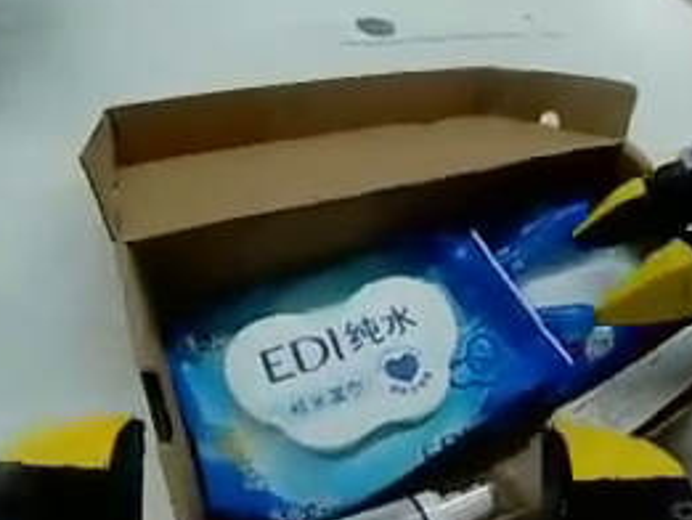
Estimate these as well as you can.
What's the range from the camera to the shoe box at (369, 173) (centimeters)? That's 28.6 centimeters.
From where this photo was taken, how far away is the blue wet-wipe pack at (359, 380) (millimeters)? 248 millimeters from the camera.
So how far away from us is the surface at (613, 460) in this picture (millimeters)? Depth: 95 millimeters.
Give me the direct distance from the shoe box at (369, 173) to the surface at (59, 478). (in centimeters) They're about 23.3 centimeters apart.
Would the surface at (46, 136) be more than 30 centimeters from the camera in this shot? yes
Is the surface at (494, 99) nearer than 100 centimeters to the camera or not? yes
